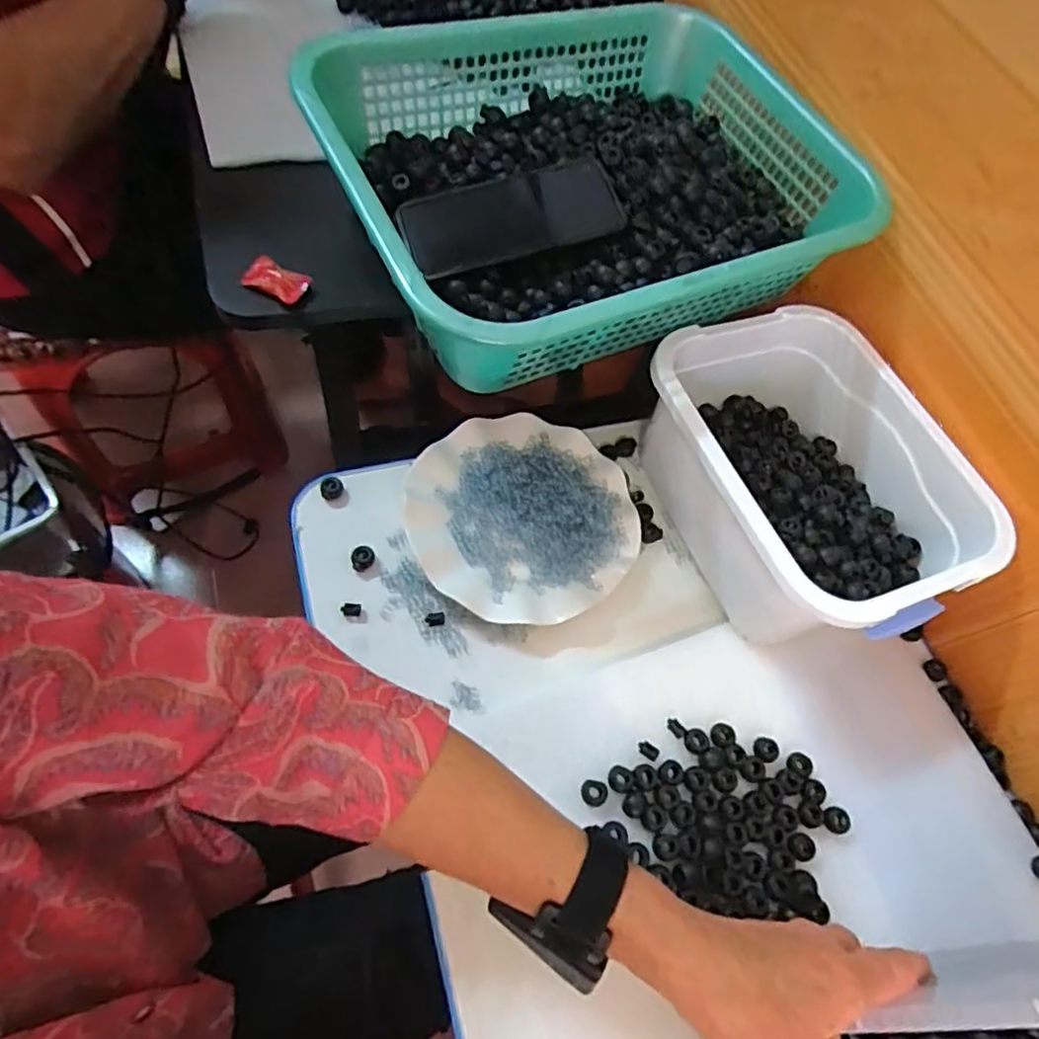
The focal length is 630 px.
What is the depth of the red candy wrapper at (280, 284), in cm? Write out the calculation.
Opposite edges: (248, 267), (307, 294)
True size: about 4.8 cm
Size in pixels = sqrt((307 - 248)^2 + (294 - 267)^2) = 65 px
Depth = focal length * true size / size in pixels = 630 * 4.8 / 65 = 46.5 cm
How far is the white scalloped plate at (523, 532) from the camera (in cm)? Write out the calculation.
Opposite edges: (403, 519), (641, 519)
True size: about 19.3 cm
Size in pixels = 641 - 403 = 238 px
Depth = focal length * true size / size in pixels = 630 * 19.3 / 238 = 51.1 cm
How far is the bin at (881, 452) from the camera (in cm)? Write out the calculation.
Opposite edges: (709, 325), (881, 623)
True size: about 27.0 cm
Size in pixels = sqrt((881 - 709)^2 + (623 - 325)^2) = 344 px
Depth = focal length * true size / size in pixels = 630 * 27.0 / 344 = 49.4 cm
